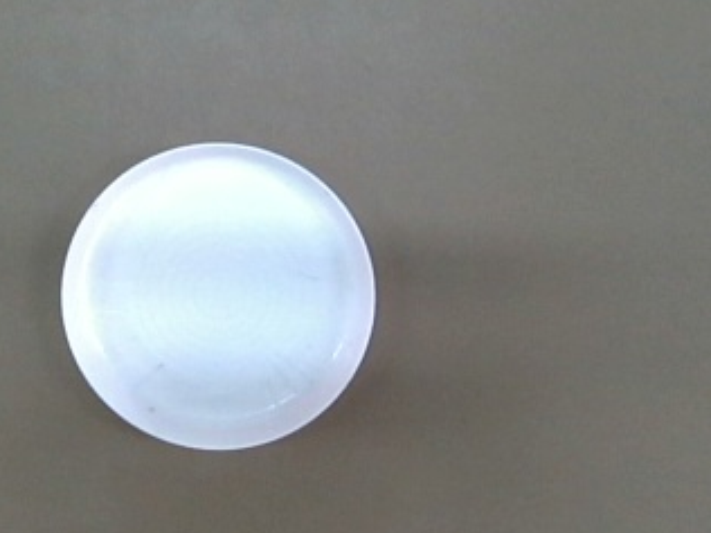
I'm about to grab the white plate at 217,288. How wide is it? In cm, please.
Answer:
18.6
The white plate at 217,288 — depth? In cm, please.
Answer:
52.7
